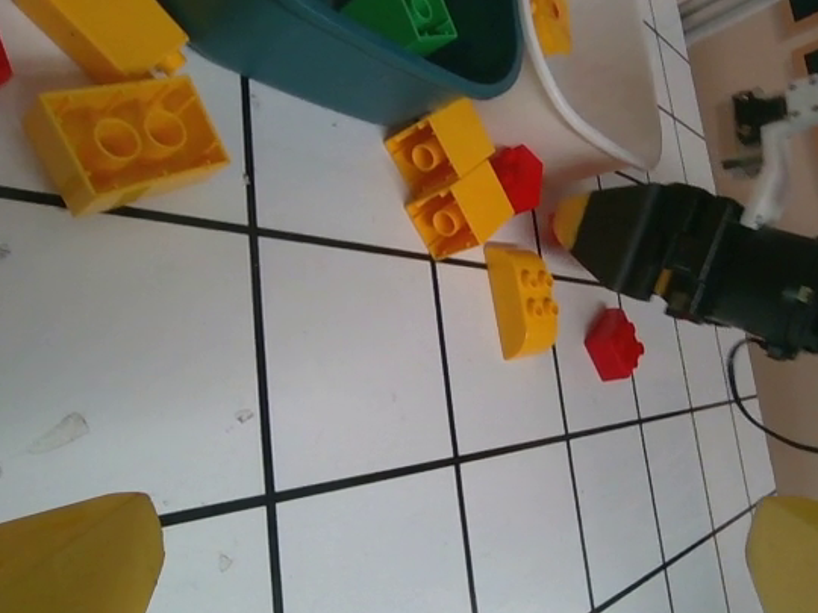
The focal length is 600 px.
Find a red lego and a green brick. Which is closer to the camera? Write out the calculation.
Red lego: at (615, 348), depth ≈ 39.1 cm
Green brick: at (403, 6), depth ≈ 25.4 cm
Comparison: 25.4 < 39.1
Answer: green brick
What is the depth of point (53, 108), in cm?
16.8
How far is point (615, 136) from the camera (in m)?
0.41
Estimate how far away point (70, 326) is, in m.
0.18
